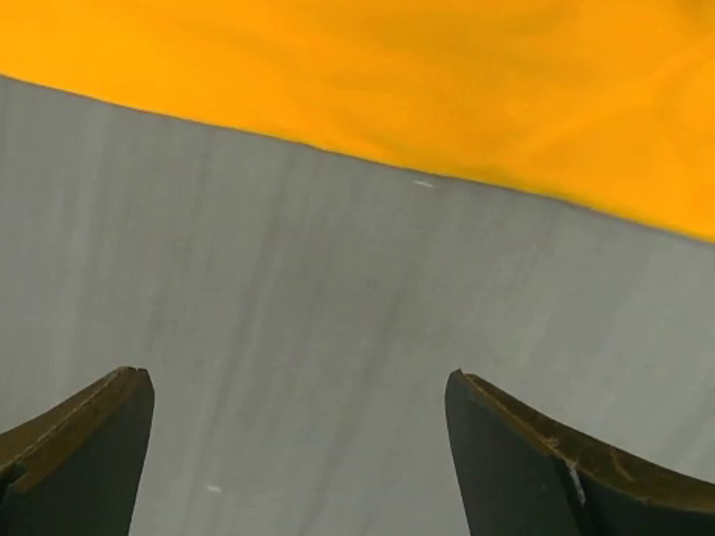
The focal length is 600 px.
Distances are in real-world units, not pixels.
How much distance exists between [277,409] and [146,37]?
0.182m

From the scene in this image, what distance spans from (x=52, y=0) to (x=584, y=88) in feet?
0.748

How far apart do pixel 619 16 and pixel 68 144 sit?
0.243 metres

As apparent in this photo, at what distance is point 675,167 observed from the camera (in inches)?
8.57

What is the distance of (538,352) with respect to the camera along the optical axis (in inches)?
10.06

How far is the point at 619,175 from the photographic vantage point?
0.223 meters

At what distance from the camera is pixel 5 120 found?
295 millimetres

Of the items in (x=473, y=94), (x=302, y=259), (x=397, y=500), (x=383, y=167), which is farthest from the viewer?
(x=397, y=500)

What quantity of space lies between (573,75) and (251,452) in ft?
0.750

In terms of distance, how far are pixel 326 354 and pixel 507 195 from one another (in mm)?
108

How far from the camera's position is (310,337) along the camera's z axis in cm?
28.2

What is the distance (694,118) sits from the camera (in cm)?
21.4

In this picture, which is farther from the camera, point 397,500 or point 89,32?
point 397,500

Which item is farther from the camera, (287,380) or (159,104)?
(287,380)

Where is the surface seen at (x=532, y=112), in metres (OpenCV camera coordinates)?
(0.063, -0.056, 0.228)

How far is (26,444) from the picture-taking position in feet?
0.287

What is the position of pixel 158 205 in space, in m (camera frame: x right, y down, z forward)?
(-0.096, -0.030, 0.285)

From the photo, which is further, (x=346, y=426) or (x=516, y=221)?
(x=346, y=426)

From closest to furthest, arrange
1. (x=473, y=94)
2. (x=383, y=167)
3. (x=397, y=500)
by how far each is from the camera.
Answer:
(x=473, y=94) → (x=383, y=167) → (x=397, y=500)

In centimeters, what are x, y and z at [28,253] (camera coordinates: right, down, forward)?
(-17.9, -0.8, 31.4)

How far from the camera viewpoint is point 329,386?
286mm

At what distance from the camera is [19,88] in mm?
287

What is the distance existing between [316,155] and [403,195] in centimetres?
4.1
